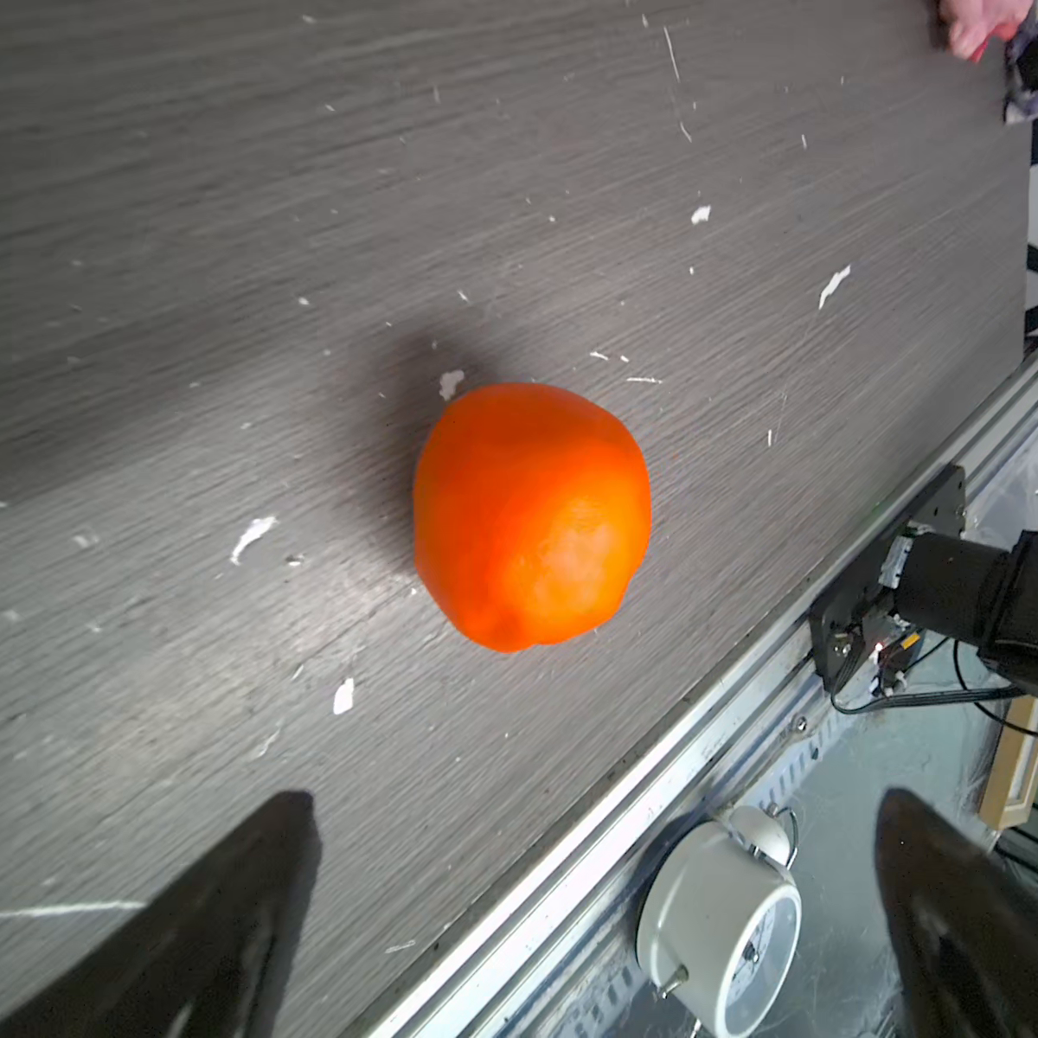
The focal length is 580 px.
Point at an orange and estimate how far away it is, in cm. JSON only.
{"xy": [534, 488], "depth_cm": 14.6}
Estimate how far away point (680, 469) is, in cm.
27.5
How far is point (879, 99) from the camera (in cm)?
32.0
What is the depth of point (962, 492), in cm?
45.4
